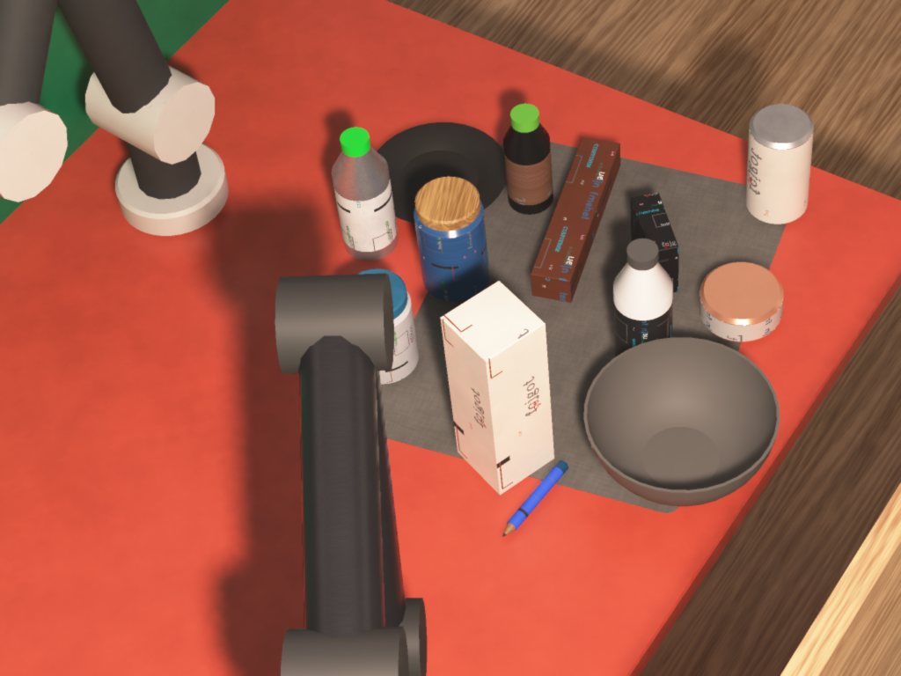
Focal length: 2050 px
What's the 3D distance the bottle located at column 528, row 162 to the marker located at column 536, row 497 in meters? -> 0.39 meters.
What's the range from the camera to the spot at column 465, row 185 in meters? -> 2.09 meters.
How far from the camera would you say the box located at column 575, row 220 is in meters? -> 2.17 meters.
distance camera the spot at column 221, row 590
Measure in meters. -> 1.96 meters.
